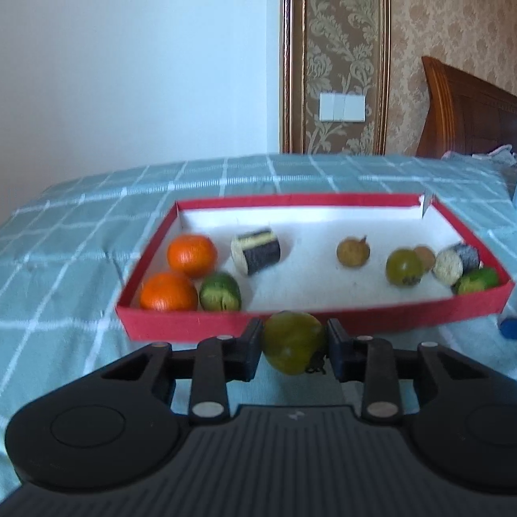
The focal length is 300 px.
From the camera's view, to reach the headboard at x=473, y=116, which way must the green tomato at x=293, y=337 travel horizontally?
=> Right
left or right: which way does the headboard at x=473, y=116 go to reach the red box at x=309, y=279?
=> Left
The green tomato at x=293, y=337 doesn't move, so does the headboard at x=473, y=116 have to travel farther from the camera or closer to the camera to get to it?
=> Closer
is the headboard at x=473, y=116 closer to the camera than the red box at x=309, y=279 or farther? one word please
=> Farther
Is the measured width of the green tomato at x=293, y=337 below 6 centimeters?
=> Yes
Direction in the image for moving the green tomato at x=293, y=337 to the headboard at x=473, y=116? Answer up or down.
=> Up
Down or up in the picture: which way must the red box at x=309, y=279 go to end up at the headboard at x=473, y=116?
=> Up
